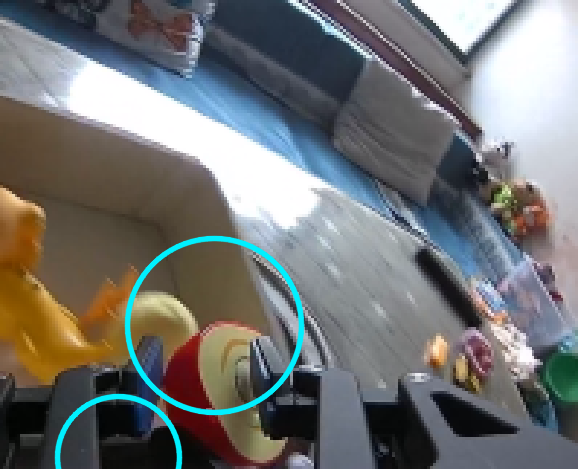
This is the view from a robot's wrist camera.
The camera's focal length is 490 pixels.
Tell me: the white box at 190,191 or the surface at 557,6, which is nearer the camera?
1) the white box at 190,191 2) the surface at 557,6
1
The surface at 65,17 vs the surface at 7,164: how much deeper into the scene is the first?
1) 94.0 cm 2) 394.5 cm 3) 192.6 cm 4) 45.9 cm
1
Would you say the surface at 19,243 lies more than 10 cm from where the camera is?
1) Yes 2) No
1
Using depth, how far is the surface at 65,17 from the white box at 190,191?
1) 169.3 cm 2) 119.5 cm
2
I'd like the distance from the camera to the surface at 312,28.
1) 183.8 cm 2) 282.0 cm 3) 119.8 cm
1
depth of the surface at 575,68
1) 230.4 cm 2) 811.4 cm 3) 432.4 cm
1
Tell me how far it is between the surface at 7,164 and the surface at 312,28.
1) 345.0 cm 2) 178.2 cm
2
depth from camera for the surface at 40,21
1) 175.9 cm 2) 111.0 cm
2
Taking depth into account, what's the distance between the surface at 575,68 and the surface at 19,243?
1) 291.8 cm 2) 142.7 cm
1
